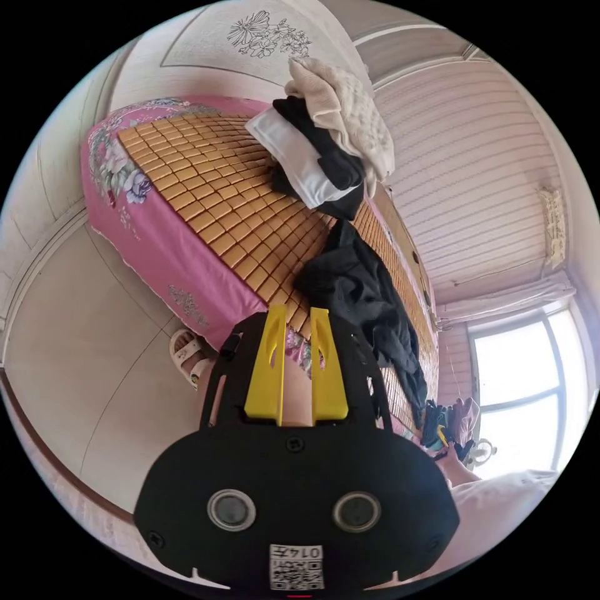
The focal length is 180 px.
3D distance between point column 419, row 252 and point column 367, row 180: 208.6cm
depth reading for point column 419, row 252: 186.1cm
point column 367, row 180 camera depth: 31.4cm
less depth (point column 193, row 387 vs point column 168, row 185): point column 168, row 185
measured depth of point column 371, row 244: 64.4cm
